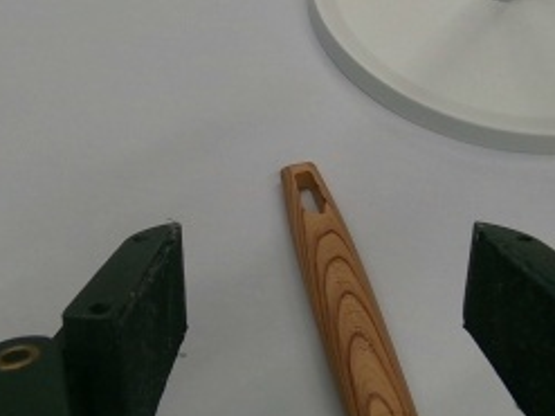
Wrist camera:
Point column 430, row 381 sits 17 centimetres from the camera.
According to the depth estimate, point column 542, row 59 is 24 centimetres from the camera.
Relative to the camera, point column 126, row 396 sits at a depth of 7 centimetres.
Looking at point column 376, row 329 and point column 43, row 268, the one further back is point column 43, row 268.
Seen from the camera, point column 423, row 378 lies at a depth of 17 centimetres.
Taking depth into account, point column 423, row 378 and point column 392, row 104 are 13 centimetres apart.
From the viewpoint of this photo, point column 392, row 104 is 23 centimetres away.
